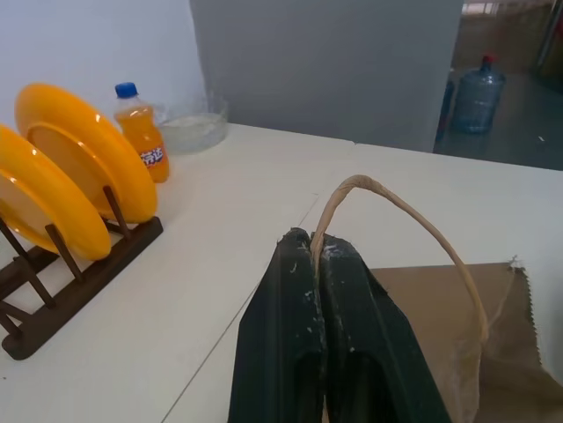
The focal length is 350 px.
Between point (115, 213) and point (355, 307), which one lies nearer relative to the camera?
point (355, 307)

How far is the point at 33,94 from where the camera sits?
352 mm

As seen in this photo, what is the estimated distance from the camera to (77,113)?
33.9 cm

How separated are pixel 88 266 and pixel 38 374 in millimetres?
124

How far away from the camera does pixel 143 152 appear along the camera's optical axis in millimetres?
552

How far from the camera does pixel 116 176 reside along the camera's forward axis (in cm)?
37.7

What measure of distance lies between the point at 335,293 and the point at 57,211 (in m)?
0.33

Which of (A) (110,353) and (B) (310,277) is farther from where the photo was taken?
(A) (110,353)

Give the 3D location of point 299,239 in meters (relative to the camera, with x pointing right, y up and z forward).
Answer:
(0.004, -0.006, 0.084)

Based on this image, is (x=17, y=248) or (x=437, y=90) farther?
(x=437, y=90)

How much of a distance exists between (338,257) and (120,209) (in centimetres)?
41.3

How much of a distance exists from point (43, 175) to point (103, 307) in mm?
159

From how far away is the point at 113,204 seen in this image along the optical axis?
41.9 cm

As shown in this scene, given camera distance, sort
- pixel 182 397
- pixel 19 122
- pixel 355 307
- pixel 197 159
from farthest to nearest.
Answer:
pixel 197 159 → pixel 19 122 → pixel 182 397 → pixel 355 307

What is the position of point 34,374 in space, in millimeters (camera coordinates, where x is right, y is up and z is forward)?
(-228, -149, 323)

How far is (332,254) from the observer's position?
0.08 meters

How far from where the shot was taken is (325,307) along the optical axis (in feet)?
0.22

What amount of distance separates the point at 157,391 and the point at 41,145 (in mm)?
304

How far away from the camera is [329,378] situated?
0.204 feet

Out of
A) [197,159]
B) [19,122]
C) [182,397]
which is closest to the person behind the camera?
[182,397]

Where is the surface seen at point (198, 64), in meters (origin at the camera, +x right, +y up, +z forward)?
(-0.195, 0.351, 0.824)

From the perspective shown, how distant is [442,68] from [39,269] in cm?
73.6

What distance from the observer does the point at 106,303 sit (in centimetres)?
38.8
